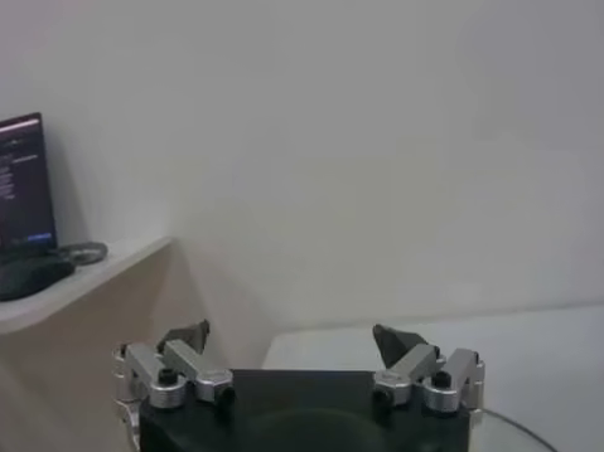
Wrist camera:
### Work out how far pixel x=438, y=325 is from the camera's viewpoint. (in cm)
65.6 cm

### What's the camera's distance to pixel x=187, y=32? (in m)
0.671 m

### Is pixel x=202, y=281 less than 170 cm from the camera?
yes

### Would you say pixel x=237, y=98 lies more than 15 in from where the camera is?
yes

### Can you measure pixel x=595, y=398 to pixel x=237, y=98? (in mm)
614 mm

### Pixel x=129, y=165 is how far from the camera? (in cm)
73.8 cm

